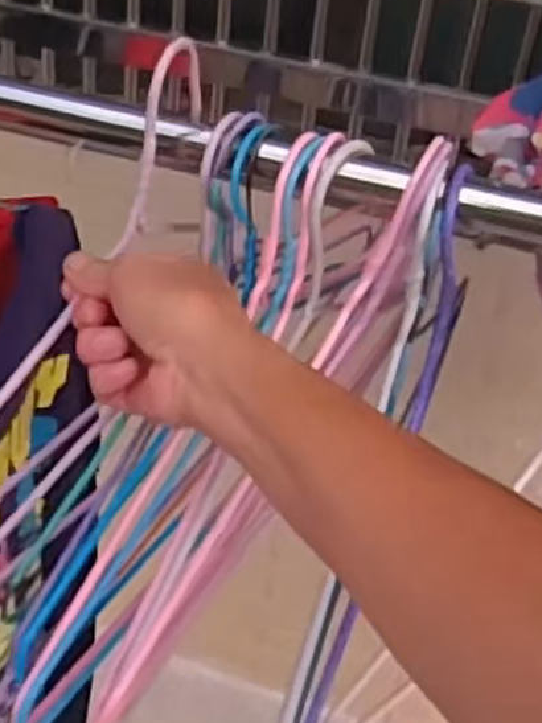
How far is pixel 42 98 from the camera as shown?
0.532 m

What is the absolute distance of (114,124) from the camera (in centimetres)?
54.2

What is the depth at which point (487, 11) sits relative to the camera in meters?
1.033

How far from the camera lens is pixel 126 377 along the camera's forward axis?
44.4 centimetres

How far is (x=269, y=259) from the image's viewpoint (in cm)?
50.6

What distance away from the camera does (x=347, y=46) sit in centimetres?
109.5

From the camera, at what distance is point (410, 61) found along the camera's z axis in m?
1.084

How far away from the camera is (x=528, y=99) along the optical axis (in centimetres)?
66.3

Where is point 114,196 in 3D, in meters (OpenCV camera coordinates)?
(-0.213, -0.226, 1.299)

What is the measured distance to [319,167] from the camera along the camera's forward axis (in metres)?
0.475

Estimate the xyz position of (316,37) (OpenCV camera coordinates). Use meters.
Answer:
(0.053, -0.376, 1.097)
